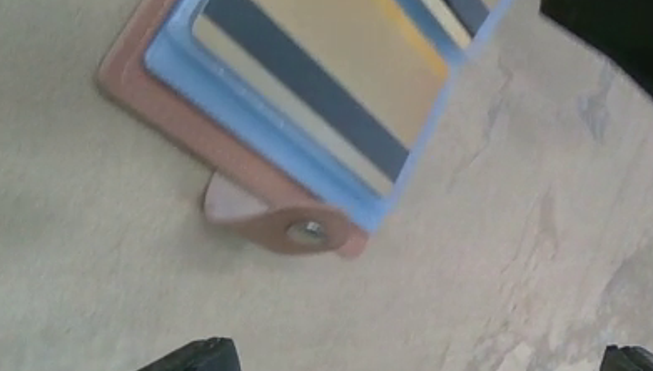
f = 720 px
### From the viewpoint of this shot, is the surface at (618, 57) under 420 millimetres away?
Yes.

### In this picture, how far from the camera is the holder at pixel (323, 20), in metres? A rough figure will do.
It's about 0.22 metres away.

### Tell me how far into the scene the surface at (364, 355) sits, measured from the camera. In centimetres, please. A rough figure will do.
Somewhere near 26 centimetres.

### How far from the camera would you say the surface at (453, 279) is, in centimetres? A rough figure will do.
Roughly 29 centimetres from the viewpoint.

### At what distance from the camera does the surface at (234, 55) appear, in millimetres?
206 millimetres, roughly.

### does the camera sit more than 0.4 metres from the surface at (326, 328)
No.

